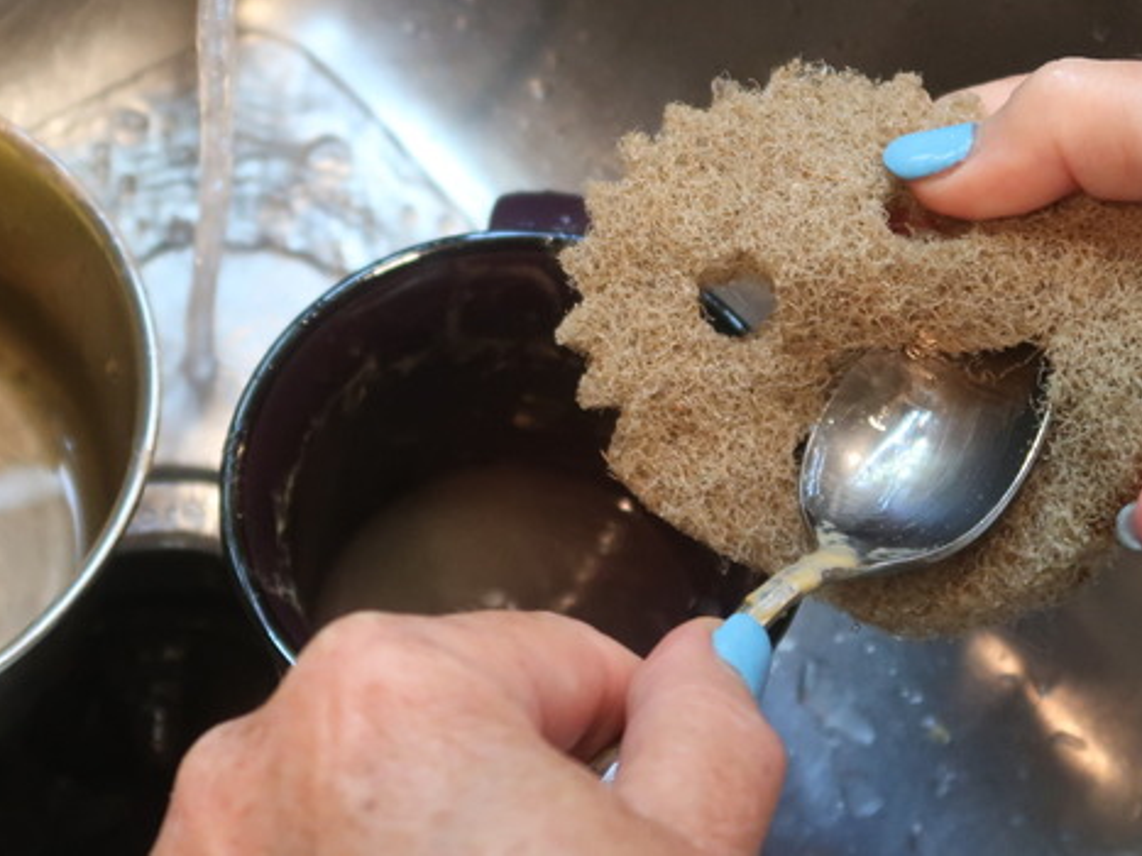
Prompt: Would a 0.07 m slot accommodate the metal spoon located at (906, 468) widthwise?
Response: yes

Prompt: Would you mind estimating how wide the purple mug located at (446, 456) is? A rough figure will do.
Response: 0.10 m

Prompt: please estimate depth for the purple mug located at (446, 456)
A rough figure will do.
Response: 0.48 m

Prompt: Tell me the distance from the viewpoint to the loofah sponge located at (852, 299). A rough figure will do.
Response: 0.39 m

